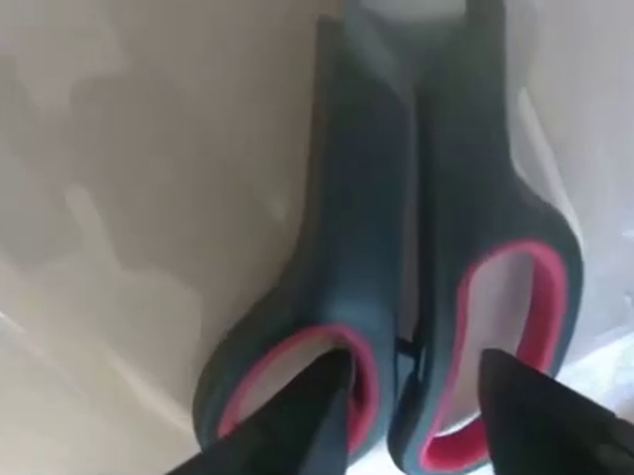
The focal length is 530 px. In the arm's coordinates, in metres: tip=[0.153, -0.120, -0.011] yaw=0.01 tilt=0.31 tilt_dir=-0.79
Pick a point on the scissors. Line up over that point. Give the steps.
Scissors: pixel (397, 279)
Going straight down, the gripper lands at: (404, 378)
Offset right in the picture ≈ -0.002 m
Offset up in the picture ≈ 0.023 m
Picture right, in the arm's axes = (cos(yaw), sin(yaw)) = (cos(0.01), sin(0.01)) = (1.000, 0.010)
Picture up, in the arm's axes = (-sin(yaw), cos(yaw)) = (-0.010, 1.000)
Move = offset right · picture right + offset up · picture up = -0.002 · (1.000, 0.010) + 0.023 · (-0.010, 1.000) = (-0.002, 0.023) m
New position = tip + move = (0.153, -0.120) + (-0.002, 0.023) = (0.151, -0.097) m
Length of the move = √((-0.002)² + 0.023²) = 0.023 m
Lined up to begin with (within 0.02 m)? 0.023 ≥ 0.02, so no
